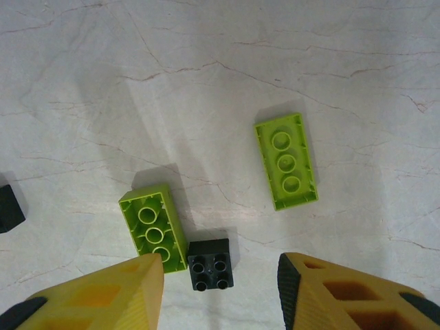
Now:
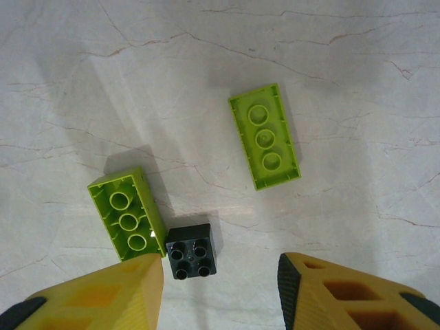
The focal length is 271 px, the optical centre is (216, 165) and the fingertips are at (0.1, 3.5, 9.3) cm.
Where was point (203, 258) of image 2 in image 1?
[222, 272]
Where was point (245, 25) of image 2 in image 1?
[272, 57]
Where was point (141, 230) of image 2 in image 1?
[166, 243]
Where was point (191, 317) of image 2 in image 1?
[205, 326]
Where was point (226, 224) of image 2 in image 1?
[244, 240]
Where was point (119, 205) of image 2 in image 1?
[147, 220]
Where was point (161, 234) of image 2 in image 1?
[184, 248]
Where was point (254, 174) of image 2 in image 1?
[274, 196]
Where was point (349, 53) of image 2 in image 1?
[368, 86]
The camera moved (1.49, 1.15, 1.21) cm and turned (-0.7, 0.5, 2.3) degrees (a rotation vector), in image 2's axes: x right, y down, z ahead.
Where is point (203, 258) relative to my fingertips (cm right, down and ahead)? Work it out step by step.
Match in image 1: (222, 272)
Lens distortion: small
Corrected for the turn = (222, 272) rotated by (0.7, -0.5, -2.3) degrees = (224, 268)
Shift in x = 224 - 203 = 21 px
Pixels from centre = 224 - 216 = 8 px
Depth = (focal length * move right - pixels from centre * move ahead) / shift = (271 * 1.49 - 8 * 1.21) / 21 = (403.79 - 9.68) / 21 = 394.11 / 21 = 18.8 cm
Right of the camera = (x - centre x) * depth / focal length = (203 - 216) * 18.8 / 271 = -0.9 cm
Down from the camera = (y - centre y) * depth / focal length = (258 - 165) * 18.8 / 271 = 6.5 cm
From the fingertips = (right, down, depth) - fingertips = (-0.9, 6.5, 18.8) - (0.1, 3.5, 9.3) = (-1.0, 3.0, 9.5) cm
Would the fingertips close on that exact spot? no
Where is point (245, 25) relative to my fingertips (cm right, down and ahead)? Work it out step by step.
Match in image 1: (272, 57)
Lens distortion: small
Corrected for the turn = (272, 57) rotated by (0.7, -0.5, -2.3) degrees = (265, 51)
Shift in y = 51 - 25 = 26 px
Pixels from centre = 51 - 165 = -114 px
Depth = (focal length * move down - pixels from centre * move ahead) / shift = (271 * 1.15 - (-114) * 1.21) / 26 = (311.65 - (-137.94)) / 26 = 449.59 / 26 = 17.3 cm
Right of the camera: about 1.8 cm
Down from the camera: about -9.1 cm
From the fingertips = (right, down, depth) - fingertips = (1.8, -9.1, 17.3) - (0.1, 3.5, 9.3) = (1.7, -12.6, 8.0) cm
Would the fingertips close on that exact spot? no
